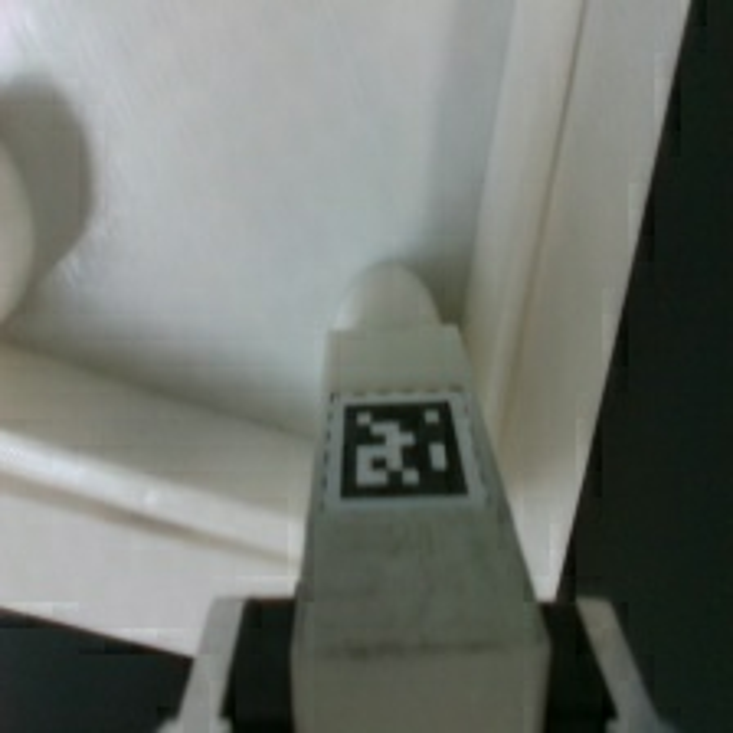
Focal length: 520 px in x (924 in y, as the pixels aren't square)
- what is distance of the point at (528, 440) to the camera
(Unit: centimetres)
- 12.4 centimetres
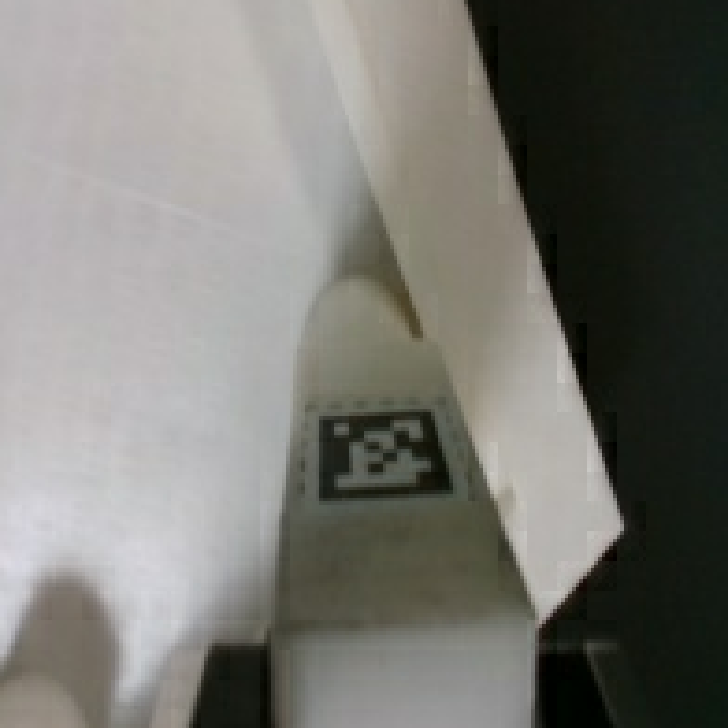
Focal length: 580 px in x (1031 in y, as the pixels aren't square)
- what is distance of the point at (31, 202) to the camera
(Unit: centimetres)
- 14.4 centimetres
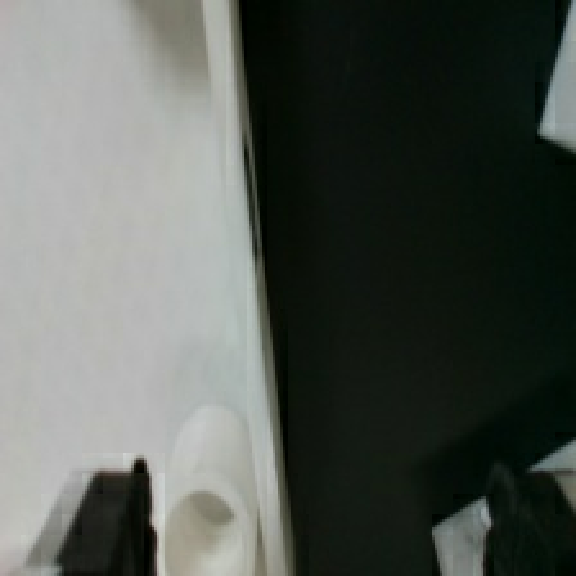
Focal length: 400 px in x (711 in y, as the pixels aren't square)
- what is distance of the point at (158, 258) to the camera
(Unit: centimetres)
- 13.7 centimetres
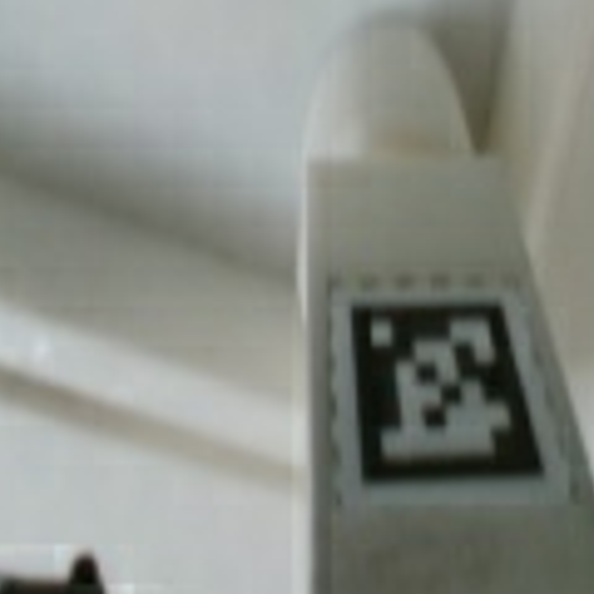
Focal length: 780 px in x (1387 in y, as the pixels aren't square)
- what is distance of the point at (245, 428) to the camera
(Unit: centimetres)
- 14.2 centimetres
